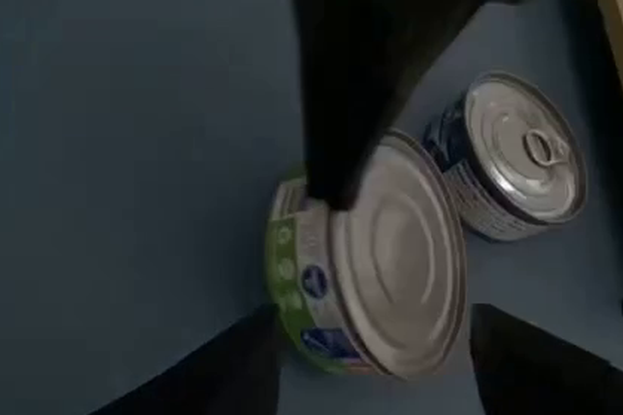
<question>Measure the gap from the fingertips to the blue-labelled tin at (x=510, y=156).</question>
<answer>~0.161 metres</answer>
